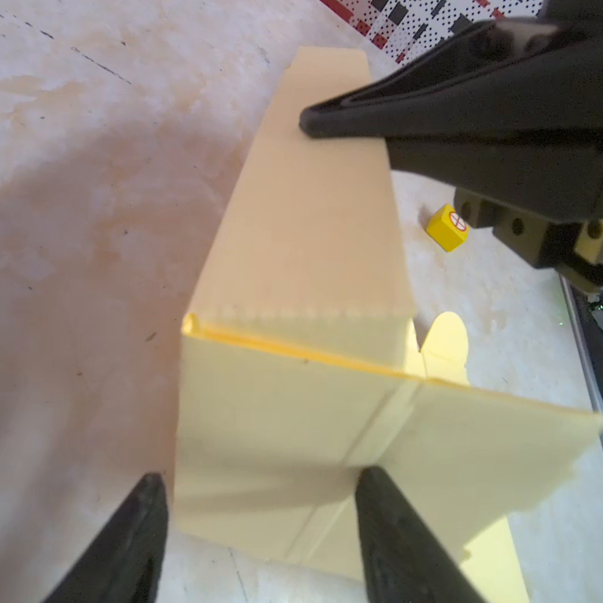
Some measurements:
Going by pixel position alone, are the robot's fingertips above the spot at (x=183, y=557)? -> yes
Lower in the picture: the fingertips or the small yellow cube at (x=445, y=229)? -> the fingertips
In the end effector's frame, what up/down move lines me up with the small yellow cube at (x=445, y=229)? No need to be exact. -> down 4 cm
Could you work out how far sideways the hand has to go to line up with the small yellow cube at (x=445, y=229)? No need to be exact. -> right 17 cm
